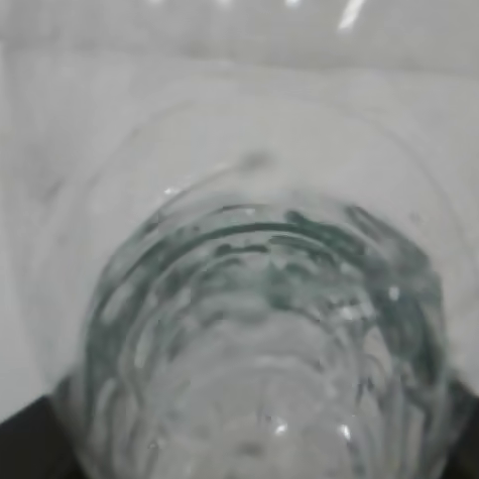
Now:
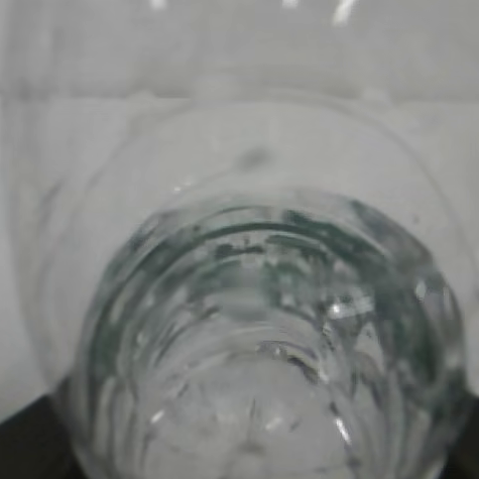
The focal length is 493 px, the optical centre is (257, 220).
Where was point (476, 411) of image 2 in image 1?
on the gripper
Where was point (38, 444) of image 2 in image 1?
on the gripper
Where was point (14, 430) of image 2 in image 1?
on the gripper
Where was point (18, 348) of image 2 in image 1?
out of view
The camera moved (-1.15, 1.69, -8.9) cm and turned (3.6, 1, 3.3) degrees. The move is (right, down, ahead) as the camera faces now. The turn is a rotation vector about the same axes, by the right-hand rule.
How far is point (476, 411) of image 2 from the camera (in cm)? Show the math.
In image 1: it moves with the camera, so can't triangulate
Depth by eye ≈ 7.6 cm
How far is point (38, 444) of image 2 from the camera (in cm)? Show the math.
In image 1: it moves with the camera, so can't triangulate
Depth by eye ≈ 6.6 cm
